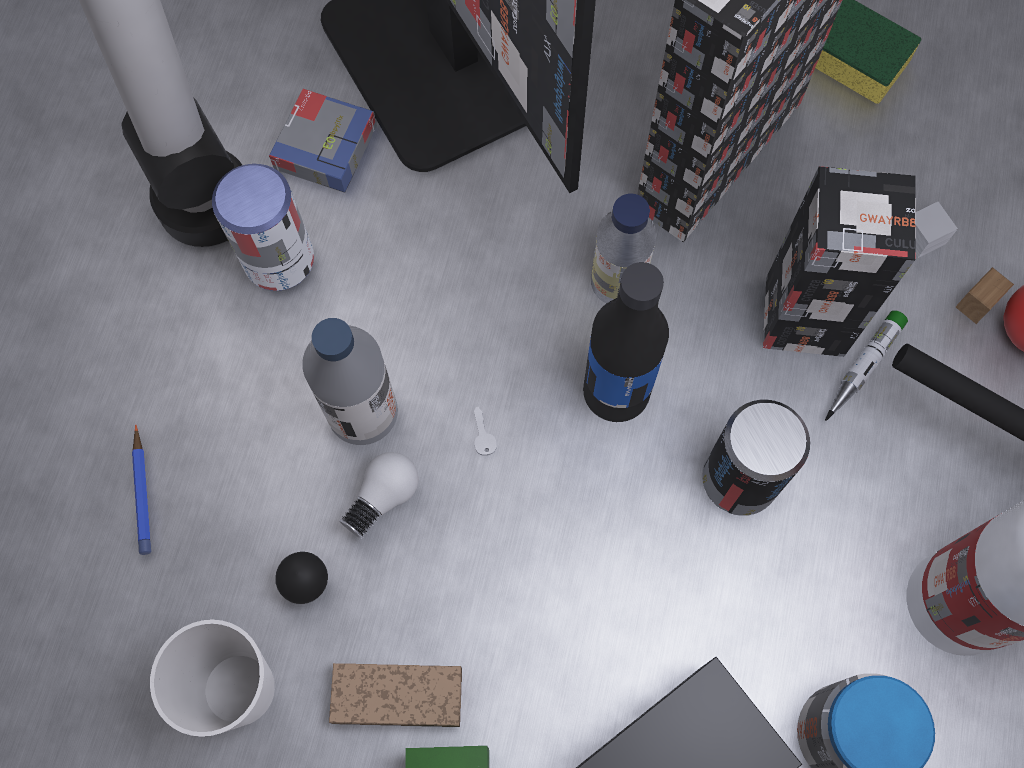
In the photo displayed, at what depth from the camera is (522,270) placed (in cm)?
107.0

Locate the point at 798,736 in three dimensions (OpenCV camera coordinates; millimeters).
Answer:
(228, 281, 921)

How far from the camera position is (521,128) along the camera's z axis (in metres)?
1.121

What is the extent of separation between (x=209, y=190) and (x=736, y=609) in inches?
22.73

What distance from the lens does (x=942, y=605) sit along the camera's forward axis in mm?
890

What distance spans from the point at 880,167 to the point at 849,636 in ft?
1.466

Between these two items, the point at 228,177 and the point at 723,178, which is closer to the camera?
the point at 228,177

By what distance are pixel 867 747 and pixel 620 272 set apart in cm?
42.3

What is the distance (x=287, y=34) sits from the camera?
3.804 feet

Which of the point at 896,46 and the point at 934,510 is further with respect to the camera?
the point at 896,46

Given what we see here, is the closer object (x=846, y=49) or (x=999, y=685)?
(x=999, y=685)

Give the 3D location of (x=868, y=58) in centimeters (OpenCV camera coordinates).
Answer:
(34.0, -31.0, 110.2)

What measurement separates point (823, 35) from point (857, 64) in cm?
10.9

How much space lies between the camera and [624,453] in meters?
1.010

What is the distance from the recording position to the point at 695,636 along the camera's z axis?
0.957 m

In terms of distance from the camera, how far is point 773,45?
0.875 metres

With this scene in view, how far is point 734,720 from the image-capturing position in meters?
0.855
